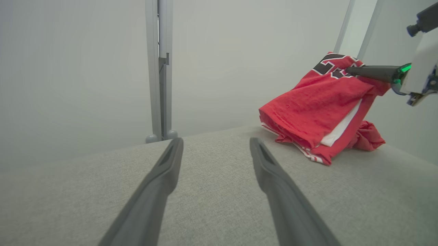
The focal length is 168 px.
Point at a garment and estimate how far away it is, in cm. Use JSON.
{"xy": [315, 105], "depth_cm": 31.2}
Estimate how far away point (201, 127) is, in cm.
67.6
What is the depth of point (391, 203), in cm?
21.6
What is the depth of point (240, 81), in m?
0.694
